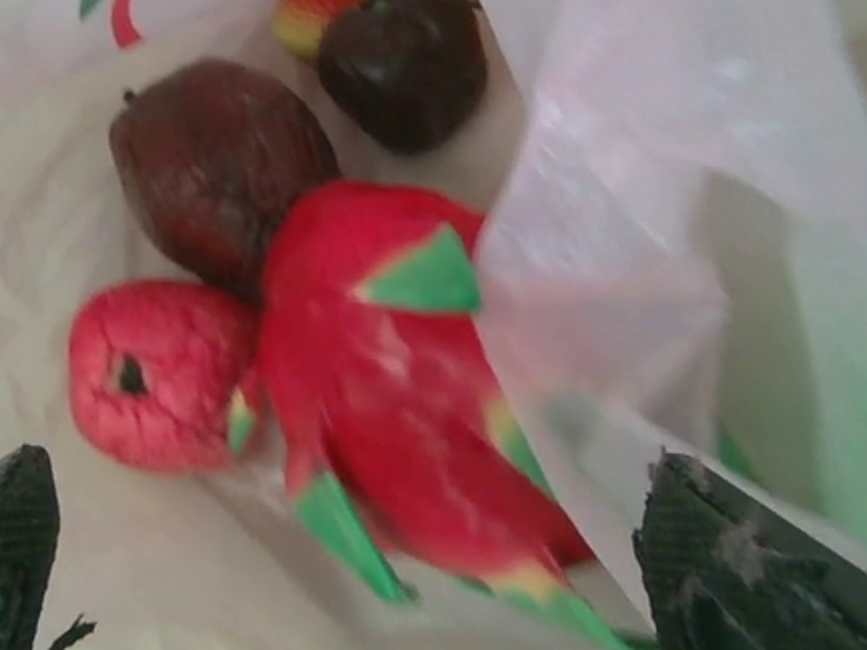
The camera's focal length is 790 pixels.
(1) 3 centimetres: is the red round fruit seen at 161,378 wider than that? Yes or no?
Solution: Yes.
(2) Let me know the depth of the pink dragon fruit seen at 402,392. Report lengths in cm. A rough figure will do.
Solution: About 18 centimetres.
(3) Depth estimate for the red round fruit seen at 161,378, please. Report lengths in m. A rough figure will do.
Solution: About 0.23 metres.
